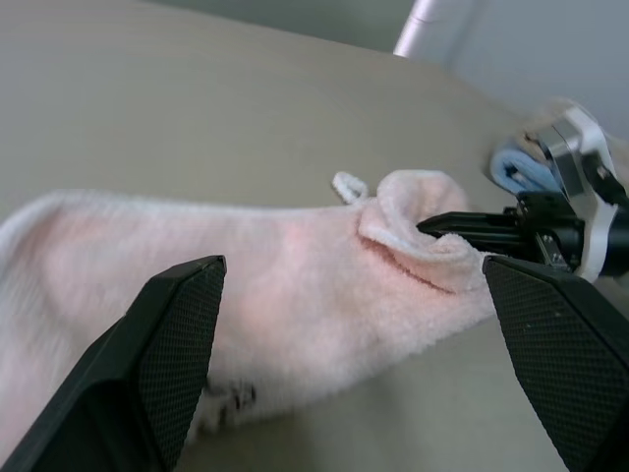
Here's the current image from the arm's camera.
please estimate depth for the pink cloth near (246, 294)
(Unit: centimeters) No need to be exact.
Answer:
18 centimeters
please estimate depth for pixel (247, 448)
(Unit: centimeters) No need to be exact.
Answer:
14 centimeters
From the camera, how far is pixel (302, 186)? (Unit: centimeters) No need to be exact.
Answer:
28 centimeters
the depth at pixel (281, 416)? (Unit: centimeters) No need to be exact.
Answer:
15 centimeters
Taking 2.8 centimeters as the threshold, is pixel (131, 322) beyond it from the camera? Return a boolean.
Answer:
True
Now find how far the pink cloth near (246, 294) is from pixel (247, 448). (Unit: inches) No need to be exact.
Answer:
3 inches
